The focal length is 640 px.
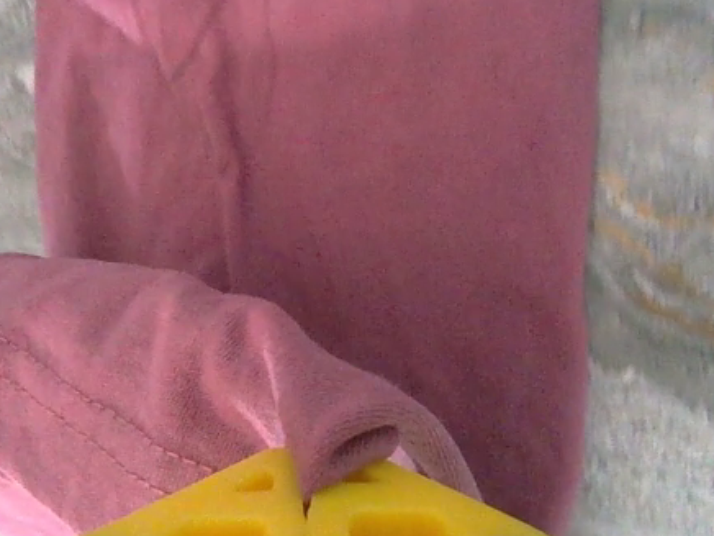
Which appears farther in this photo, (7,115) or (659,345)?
(7,115)

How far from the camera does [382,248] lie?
18.8 centimetres

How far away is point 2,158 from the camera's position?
0.871ft

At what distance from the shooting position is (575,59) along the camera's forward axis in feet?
0.535

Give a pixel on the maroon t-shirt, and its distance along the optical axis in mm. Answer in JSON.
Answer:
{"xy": [397, 122], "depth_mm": 183}

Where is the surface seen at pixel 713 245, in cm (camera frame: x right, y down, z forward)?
(8.2, -0.6, 15.5)

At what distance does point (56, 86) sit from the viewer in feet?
0.780

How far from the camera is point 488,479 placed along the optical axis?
17.9 centimetres

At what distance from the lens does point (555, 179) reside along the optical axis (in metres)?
0.168

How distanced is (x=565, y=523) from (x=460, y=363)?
49 millimetres

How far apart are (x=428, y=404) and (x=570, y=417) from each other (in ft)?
0.123

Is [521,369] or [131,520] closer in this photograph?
[131,520]

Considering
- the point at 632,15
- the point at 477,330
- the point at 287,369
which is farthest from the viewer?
the point at 477,330

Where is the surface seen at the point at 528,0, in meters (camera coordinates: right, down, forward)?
(0.044, -0.069, 0.166)

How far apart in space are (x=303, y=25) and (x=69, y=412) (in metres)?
0.133

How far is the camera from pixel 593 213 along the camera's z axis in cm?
16.5

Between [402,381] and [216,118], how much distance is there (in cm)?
10.3

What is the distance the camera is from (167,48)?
0.696 feet
